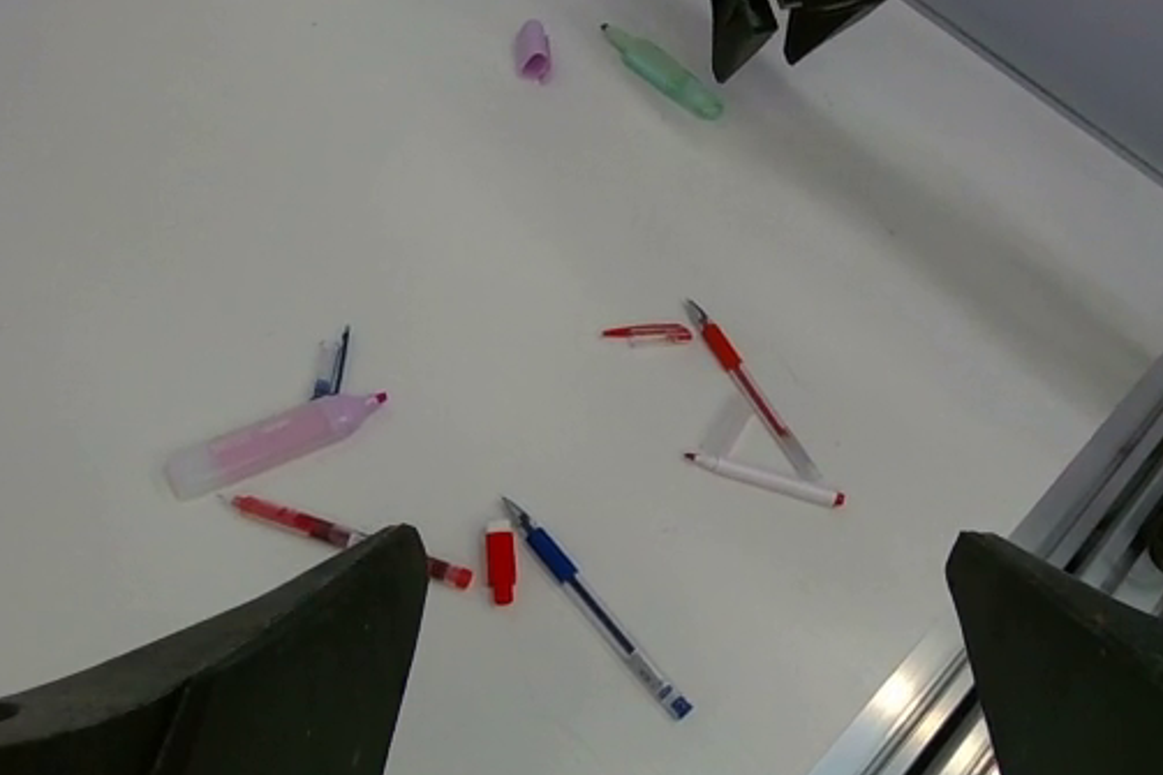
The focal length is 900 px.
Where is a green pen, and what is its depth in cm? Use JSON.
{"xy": [643, 56], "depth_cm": 64.9}
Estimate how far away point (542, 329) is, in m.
0.508
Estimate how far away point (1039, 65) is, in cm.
82.1
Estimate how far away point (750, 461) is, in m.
0.491
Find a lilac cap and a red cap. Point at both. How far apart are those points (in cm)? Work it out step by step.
Lilac cap: pixel (530, 49), depth: about 61.4 cm
Red cap: pixel (500, 530), depth: about 43.3 cm
Offset across the image: about 31.0 cm
Depth offset = 61.4 - 43.3 = 18.1 cm
Distance = sqrt(offset across the image^2 + depth offset^2) = sqrt(31.0^2 + 18.1^2) = 35.9 cm
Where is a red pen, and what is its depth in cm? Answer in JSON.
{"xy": [720, 345], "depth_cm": 52.3}
